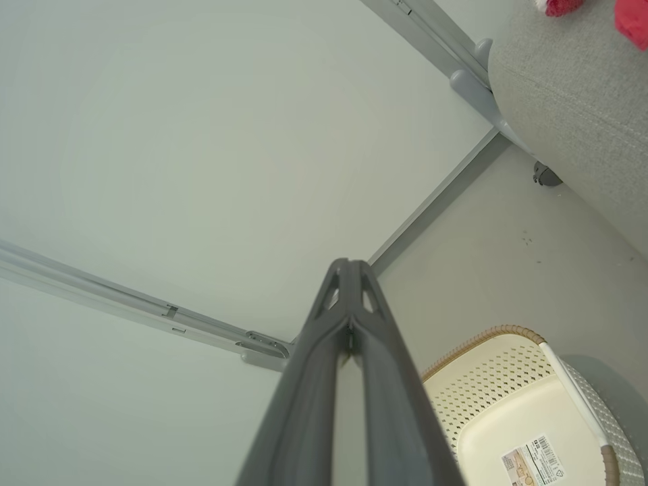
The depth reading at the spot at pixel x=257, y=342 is 114 centimetres.
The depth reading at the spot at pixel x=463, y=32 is 62 centimetres.
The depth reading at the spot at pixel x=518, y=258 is 62 centimetres.
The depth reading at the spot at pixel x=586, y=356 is 46 centimetres.
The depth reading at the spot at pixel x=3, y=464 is 66 centimetres.
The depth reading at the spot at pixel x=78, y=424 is 74 centimetres.
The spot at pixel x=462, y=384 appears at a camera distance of 50 centimetres.
